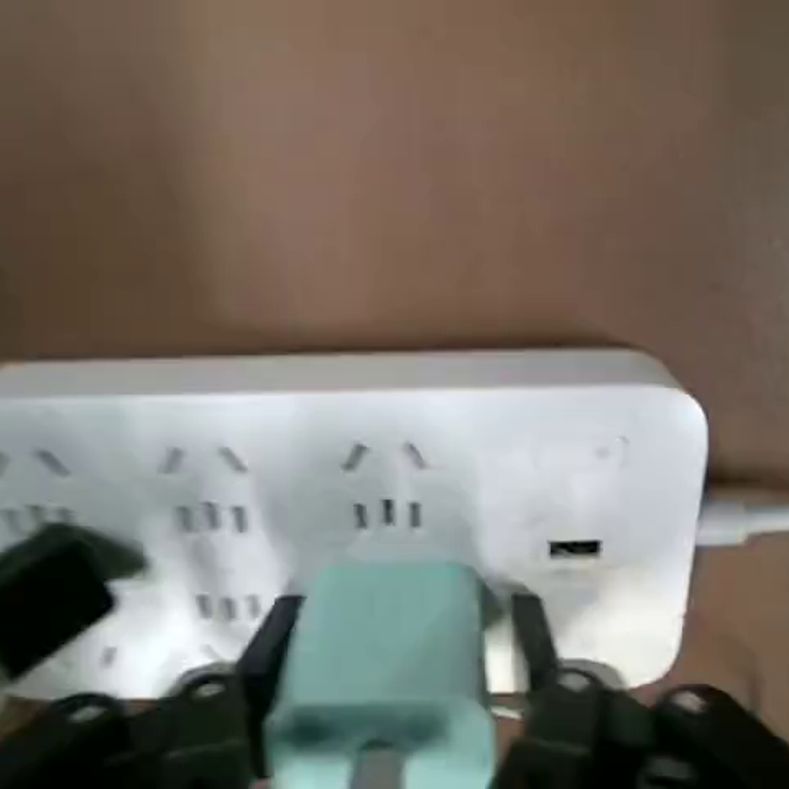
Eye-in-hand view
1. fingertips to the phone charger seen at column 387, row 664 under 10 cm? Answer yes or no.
yes
